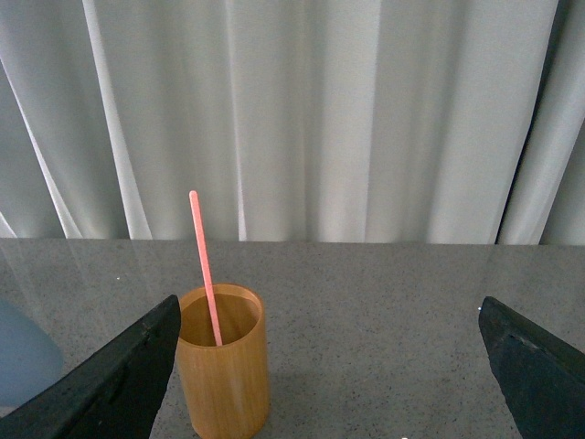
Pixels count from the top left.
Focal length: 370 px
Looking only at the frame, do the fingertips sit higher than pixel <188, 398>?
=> yes
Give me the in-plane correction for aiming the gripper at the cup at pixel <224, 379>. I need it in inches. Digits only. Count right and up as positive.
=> (-2.5, -7.3)
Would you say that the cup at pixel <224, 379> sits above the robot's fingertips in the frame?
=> no
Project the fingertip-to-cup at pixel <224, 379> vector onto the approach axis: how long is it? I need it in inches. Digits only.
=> 4.5
